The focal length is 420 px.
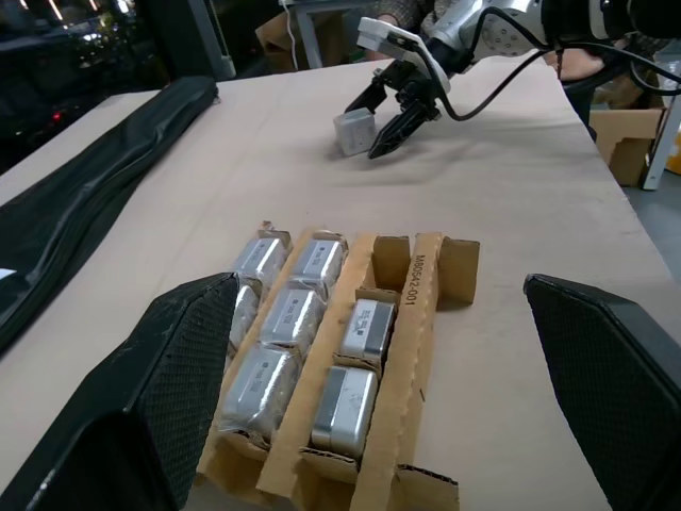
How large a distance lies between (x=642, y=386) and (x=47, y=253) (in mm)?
427

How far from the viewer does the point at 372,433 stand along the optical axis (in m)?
0.19

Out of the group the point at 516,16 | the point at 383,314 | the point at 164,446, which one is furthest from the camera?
the point at 516,16

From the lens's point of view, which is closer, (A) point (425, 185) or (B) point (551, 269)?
(B) point (551, 269)

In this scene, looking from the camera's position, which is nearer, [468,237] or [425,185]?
[468,237]

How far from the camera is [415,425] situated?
0.21 metres

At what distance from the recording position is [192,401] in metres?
0.07

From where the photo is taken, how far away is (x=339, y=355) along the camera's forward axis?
0.22 metres

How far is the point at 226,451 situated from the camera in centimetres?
20.6

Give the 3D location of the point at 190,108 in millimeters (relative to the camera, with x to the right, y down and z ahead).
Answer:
(-223, -221, 615)

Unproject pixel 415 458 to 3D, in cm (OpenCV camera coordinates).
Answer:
(3.6, 9.9, 20.6)

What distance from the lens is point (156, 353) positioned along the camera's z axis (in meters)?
0.06

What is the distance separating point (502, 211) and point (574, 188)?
6.6 centimetres

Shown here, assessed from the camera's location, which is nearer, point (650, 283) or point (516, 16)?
point (650, 283)

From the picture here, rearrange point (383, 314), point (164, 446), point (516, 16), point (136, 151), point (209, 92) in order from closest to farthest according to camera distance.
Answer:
1. point (164, 446)
2. point (383, 314)
3. point (516, 16)
4. point (136, 151)
5. point (209, 92)

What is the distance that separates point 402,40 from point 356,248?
227 millimetres

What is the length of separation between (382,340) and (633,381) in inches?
6.24

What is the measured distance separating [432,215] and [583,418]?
28.3 cm

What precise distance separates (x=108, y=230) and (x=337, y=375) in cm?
33.7

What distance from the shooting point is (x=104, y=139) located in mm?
547

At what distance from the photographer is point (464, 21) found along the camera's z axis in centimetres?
40.6

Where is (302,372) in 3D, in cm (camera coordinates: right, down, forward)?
(-2.1, 6.0, 21.9)

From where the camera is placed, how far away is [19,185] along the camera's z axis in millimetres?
520
